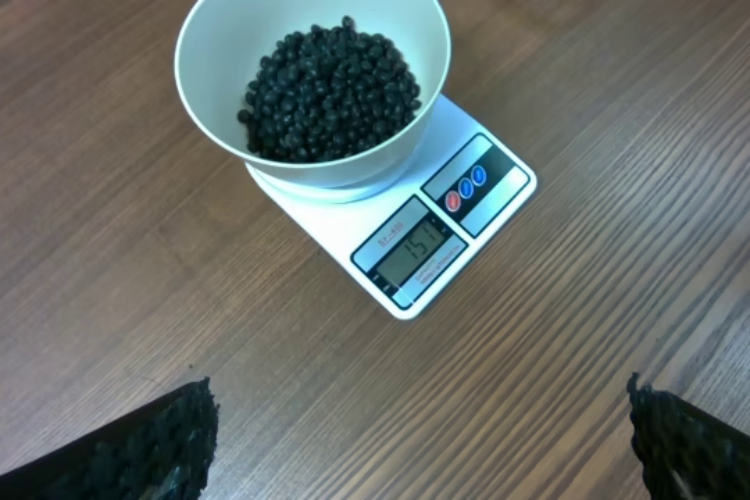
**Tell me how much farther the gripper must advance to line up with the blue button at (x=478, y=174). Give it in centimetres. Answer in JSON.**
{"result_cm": 26}

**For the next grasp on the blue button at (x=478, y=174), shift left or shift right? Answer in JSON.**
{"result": "right"}

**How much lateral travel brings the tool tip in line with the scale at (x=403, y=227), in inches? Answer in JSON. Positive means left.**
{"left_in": 1}

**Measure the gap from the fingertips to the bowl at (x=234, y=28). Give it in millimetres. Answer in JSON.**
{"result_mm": 312}

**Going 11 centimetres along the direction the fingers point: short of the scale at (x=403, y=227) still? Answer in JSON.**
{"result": true}

